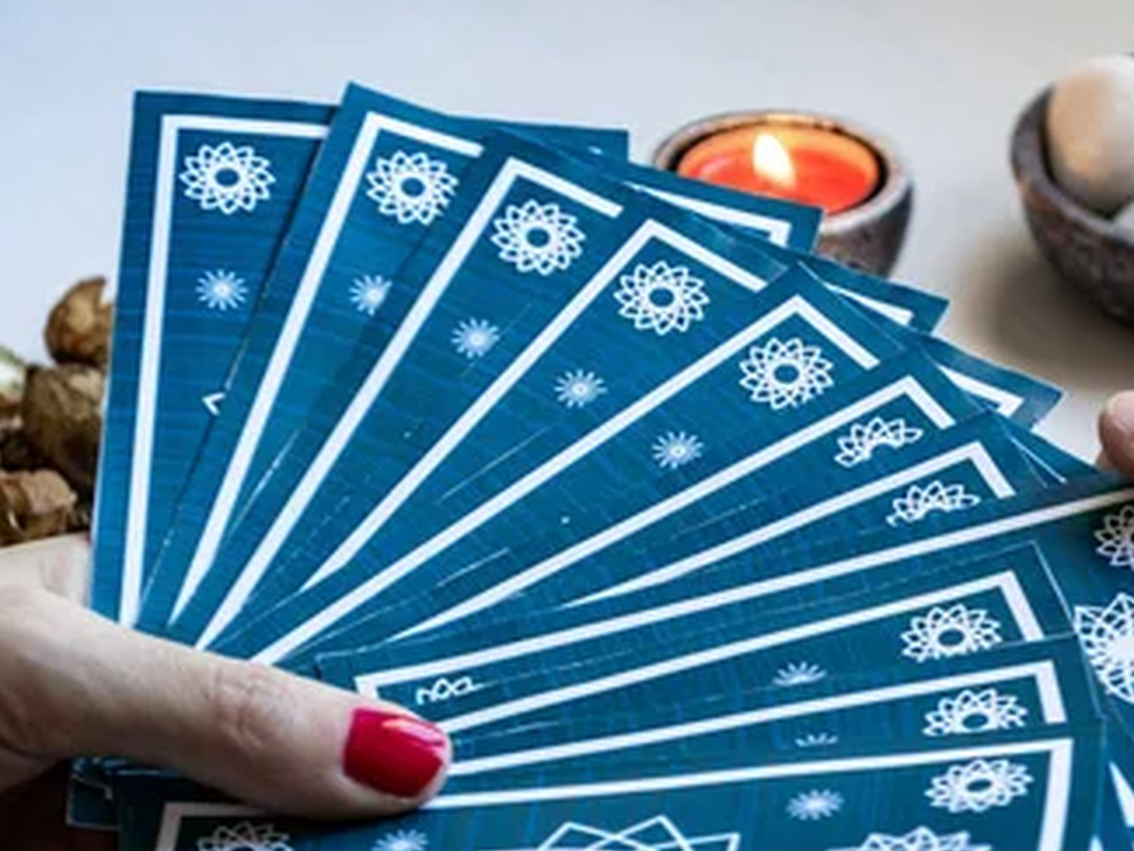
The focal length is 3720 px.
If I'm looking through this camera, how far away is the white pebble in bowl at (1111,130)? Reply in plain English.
Maybe 72.9 cm.
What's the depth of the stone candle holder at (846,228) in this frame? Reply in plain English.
I'd estimate 72.1 cm.
